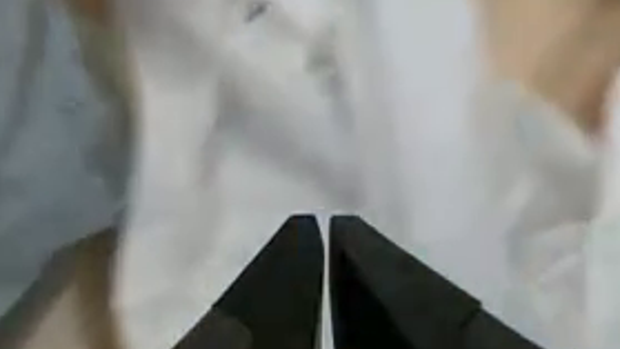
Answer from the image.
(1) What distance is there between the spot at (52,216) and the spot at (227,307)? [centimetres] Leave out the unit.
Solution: 20
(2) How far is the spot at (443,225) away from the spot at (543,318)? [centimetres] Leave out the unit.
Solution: 10
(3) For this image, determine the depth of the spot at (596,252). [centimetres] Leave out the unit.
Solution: 49
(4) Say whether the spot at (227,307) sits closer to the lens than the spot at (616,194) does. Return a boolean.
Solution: True
